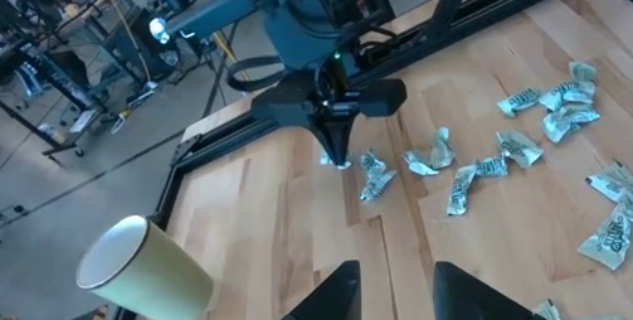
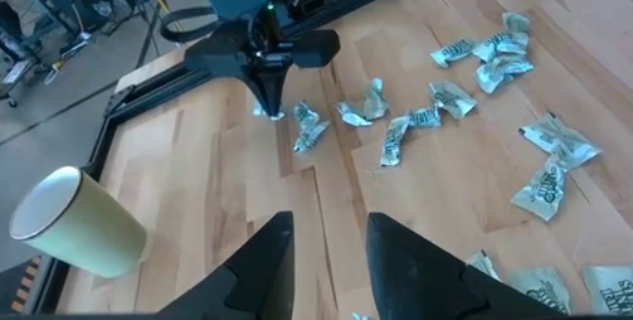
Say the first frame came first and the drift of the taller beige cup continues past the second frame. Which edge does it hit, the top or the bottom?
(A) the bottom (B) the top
B

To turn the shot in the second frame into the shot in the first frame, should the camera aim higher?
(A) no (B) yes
B

